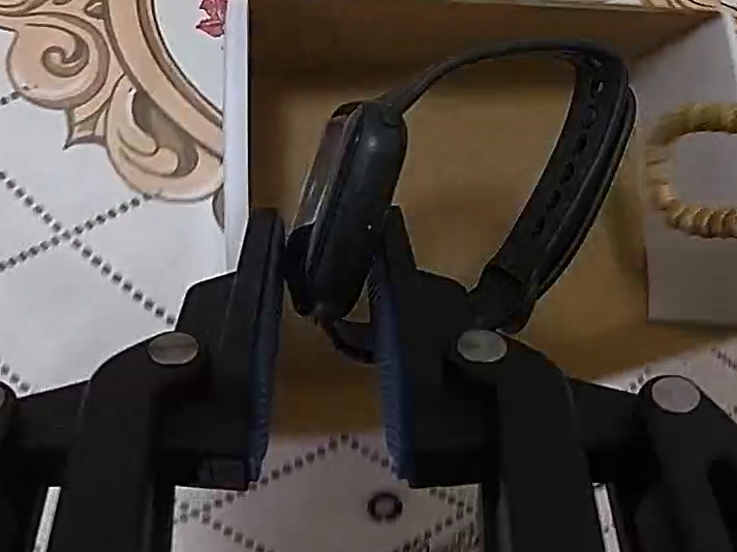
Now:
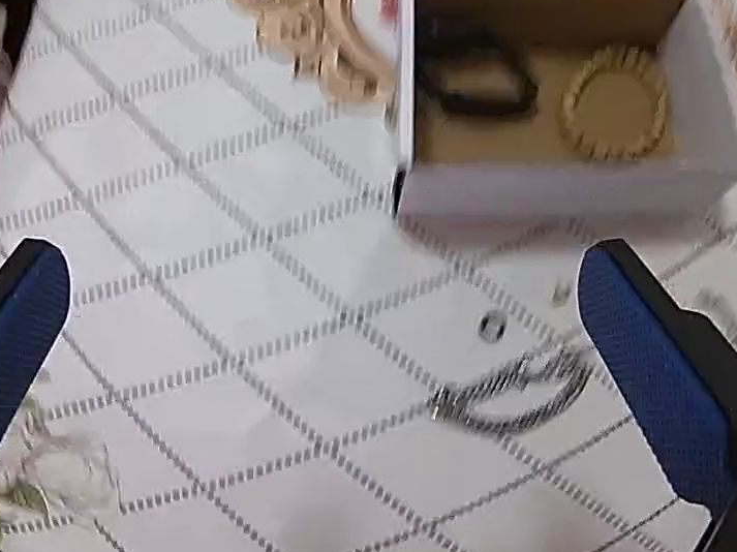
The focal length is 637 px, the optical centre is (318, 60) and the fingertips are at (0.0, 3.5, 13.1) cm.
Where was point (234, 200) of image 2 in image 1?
[0, 349]
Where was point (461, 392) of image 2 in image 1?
out of view
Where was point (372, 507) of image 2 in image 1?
out of view
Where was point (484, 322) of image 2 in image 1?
[373, 500]
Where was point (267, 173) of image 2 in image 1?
[44, 305]
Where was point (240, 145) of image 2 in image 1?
out of view
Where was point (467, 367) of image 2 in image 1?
out of view
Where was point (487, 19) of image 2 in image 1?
[378, 45]
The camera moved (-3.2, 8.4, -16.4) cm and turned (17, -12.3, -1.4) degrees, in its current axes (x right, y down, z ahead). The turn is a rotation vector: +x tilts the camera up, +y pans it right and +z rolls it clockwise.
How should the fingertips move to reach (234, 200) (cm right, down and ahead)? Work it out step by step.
Same point in image 1: (0, 349)
Lens distortion: too large to triangulate
Depth ≈ 34.2 cm
Right of the camera ≈ -4.6 cm
Down from the camera ≈ 7.7 cm
From the fingertips = (right, down, depth) - fingertips = (-4.6, 7.7, 34.2) - (0.0, 3.5, 13.1) = (-4.6, 4.2, 21.1) cm
Between the fingers? no
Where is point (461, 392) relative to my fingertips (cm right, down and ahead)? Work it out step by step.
Same point in image 1: out of view, so can't triangulate
Depth ≈ 27.8 cm
Right of the camera ≈ 7.1 cm
Down from the camera ≈ 16.4 cm
From the fingertips = (right, down, depth) - fingertips = (7.1, 16.4, 27.8) - (0.0, 3.5, 13.1) = (7.1, 12.9, 14.7) cm
Between the fingers? no
